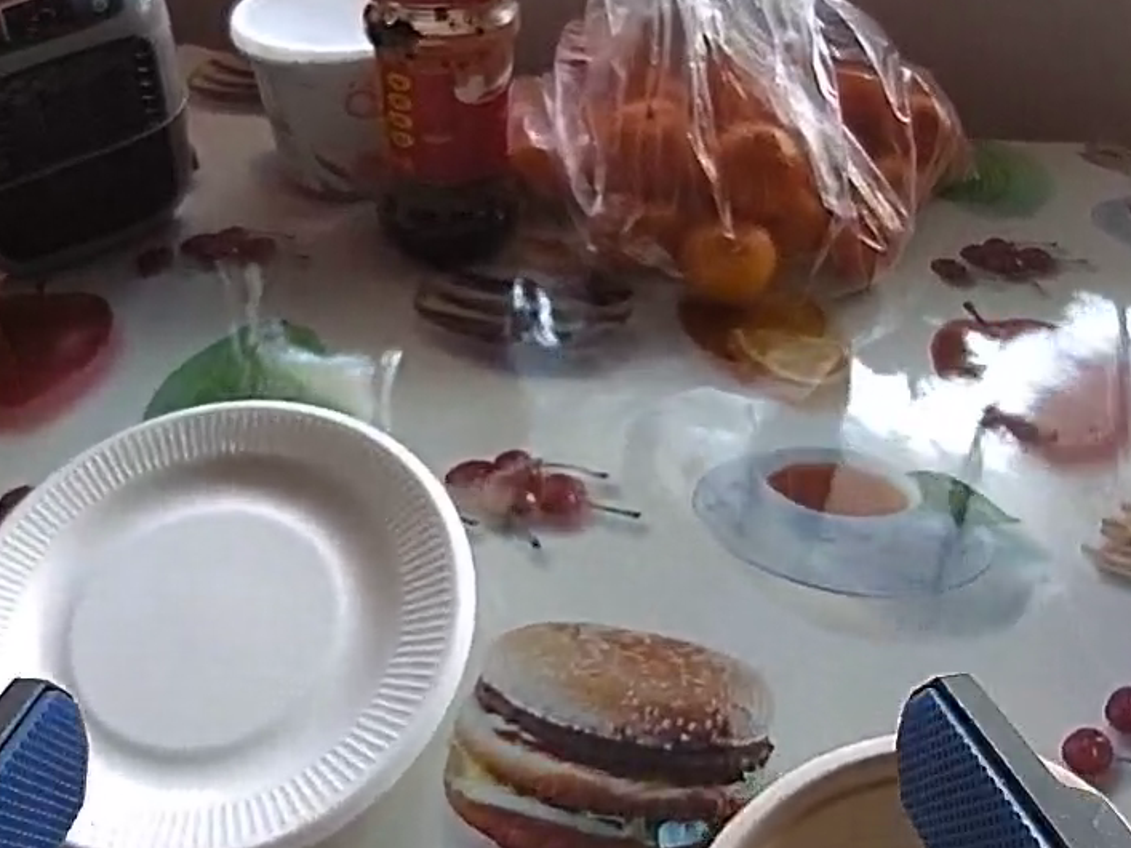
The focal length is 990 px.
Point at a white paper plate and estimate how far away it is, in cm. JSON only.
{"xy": [251, 597], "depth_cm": 31.0}
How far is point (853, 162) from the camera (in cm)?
40.4
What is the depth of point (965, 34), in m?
0.531
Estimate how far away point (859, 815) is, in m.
0.214
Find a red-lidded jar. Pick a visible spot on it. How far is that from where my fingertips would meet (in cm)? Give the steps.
Where the fingertips would meet: at (493, 673), depth ≈ 12.9 cm
Red-lidded jar: at (439, 5), depth ≈ 36.0 cm
Forward = object depth − fingertip depth = 36.0 − 12.9 = 23.1 cm
Right of the fingertips ≈ -1.9 cm
Down from the fingertips ≈ -19.0 cm
Total distance = √(forward² + right² + down²) = √(23.1² + (-1.9)² + (-19.0)²) = 30.0 cm
